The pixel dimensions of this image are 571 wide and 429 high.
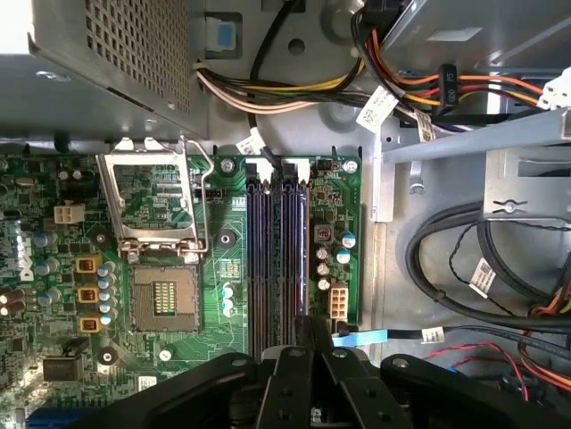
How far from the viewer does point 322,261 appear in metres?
0.206

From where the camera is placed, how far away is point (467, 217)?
0.210 meters

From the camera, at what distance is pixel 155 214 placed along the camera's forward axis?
0.209 m

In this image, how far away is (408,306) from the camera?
23.3 cm

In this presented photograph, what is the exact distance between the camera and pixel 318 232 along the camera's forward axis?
0.205 meters

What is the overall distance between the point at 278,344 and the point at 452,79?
0.177 metres

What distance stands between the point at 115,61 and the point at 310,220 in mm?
136

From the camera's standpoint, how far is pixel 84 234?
21.0 cm

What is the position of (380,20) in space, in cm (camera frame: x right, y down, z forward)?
(4.0, -8.3, 14.7)

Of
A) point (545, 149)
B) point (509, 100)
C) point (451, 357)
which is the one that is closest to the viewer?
point (545, 149)

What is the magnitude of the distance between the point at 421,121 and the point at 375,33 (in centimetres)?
4.7

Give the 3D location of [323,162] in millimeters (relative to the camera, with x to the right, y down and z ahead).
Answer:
(22, -32, 204)

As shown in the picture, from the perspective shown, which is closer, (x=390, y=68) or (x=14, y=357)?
(x=390, y=68)

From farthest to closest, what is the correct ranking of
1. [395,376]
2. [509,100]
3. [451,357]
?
[451,357]
[509,100]
[395,376]

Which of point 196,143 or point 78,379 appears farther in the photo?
point 78,379

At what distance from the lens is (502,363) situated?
0.763ft

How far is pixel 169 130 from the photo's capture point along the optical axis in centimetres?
16.2

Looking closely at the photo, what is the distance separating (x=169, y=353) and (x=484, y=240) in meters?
0.199

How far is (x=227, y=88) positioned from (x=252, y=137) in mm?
31

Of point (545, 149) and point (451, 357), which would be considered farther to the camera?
point (451, 357)

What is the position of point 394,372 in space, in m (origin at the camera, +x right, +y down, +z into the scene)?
(0.032, 0.045, 0.103)

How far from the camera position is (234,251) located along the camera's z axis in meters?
0.213

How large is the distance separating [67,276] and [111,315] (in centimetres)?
3.6
